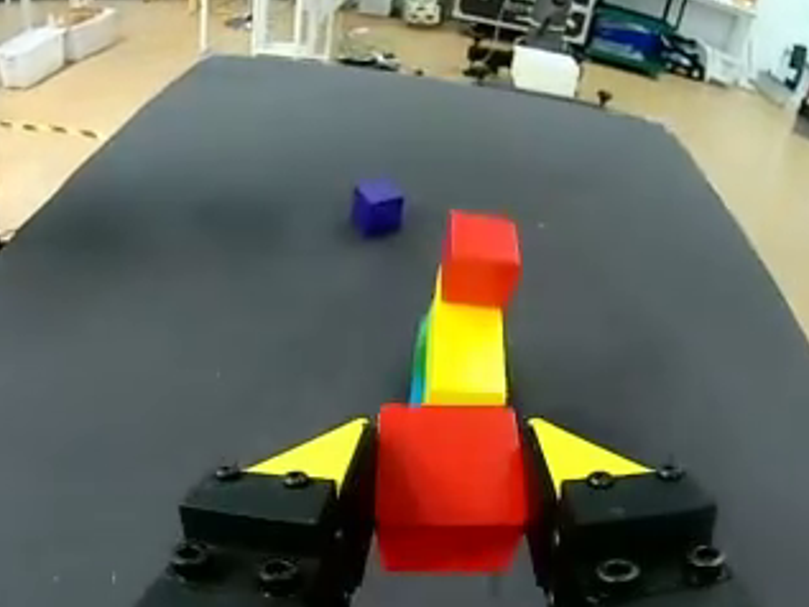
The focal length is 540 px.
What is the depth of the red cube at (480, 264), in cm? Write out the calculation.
Physical size ≈ 3.9 cm
Opposite edges: (475, 304), (488, 218)
Apparent size = √((488 − 475)² + (304 − 218)²) = 87 px
Depth = focal length × physical size ÷ apparent size = 540 × 3.9 ÷ 87 = 24.2 cm
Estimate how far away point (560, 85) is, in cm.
251.3
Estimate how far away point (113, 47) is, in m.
2.589
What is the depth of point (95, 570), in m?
0.169
